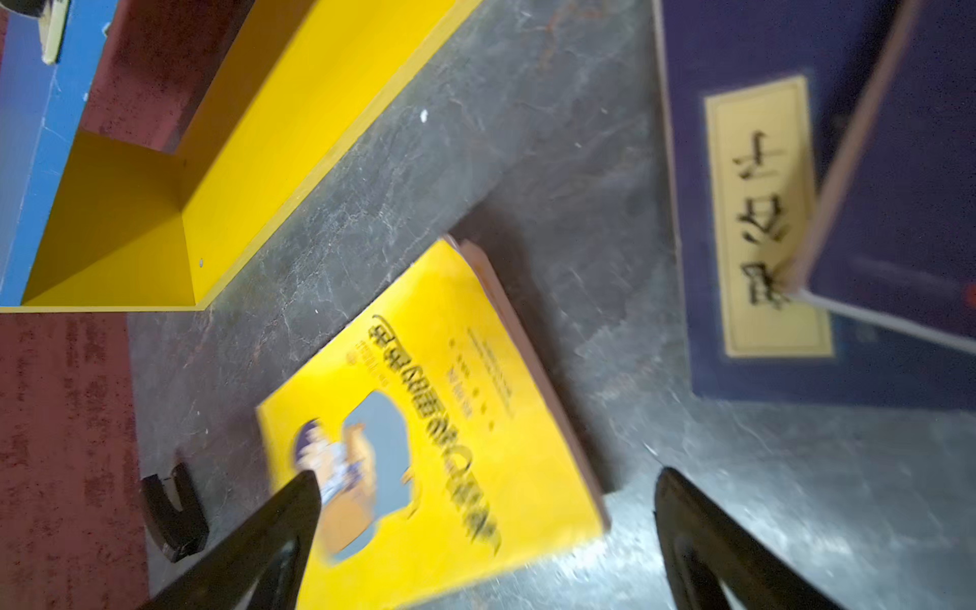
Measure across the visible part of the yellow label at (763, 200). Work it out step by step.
Physical size ≈ 9.2 cm
Opposite edges: (752, 87), (779, 357)
Apparent size = √((779 − 752)² + (357 − 87)²) = 271 px
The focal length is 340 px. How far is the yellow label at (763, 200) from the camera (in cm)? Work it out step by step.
Depth = focal length × physical size ÷ apparent size = 340 × 9.2 ÷ 271 = 11.5 cm
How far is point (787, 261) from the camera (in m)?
0.12
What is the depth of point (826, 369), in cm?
11.6
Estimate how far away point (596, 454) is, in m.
0.16
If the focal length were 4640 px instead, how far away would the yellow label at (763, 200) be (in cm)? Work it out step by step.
Depth = focal length × physical size ÷ apparent size = 4640 × 9.2 ÷ 271 = 157.5 cm
